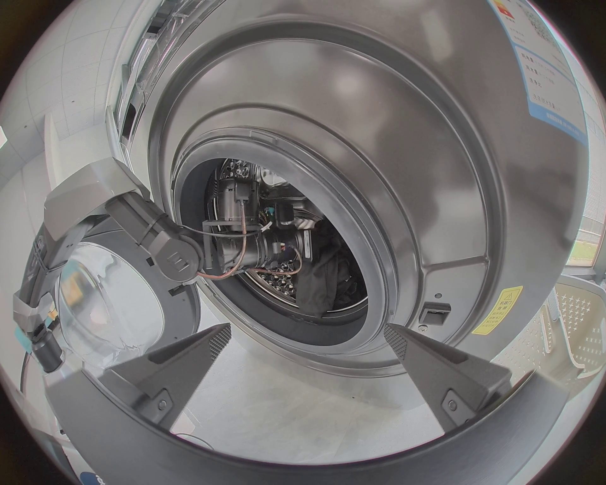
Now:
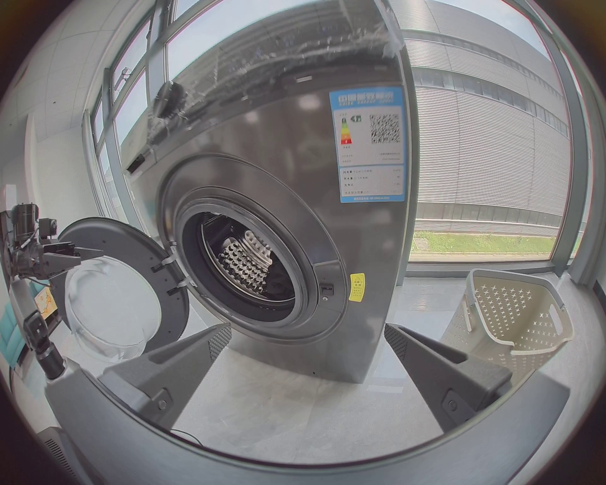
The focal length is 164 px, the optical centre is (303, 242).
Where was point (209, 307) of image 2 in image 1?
[227, 313]
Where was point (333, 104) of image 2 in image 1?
out of view
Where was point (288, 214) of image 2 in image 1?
[398, 134]
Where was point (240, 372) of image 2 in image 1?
[262, 384]
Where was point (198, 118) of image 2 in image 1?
out of view
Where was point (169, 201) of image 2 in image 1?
[161, 161]
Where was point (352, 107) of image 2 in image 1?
out of view
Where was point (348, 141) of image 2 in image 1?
moved
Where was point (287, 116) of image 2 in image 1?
out of view
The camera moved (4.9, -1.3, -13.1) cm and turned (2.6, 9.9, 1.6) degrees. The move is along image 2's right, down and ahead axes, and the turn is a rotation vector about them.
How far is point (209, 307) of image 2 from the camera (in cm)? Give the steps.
In image 1: (227, 313)
Lens distortion: too large to triangulate
Depth ≈ 43.8 cm
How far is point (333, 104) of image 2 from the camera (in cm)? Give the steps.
In image 1: out of view, so can't triangulate
Depth ≈ 12.2 cm
